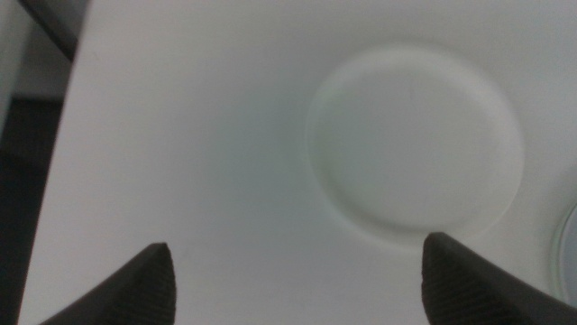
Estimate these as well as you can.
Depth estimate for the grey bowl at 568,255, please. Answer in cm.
about 34.0 centimeters

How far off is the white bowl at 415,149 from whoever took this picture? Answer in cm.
about 36.3 centimeters

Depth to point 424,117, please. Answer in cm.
about 37.2 centimeters

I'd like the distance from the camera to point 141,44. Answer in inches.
about 15.1 inches

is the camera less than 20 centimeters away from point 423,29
no

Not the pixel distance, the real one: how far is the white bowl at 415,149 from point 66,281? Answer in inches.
about 12.1 inches

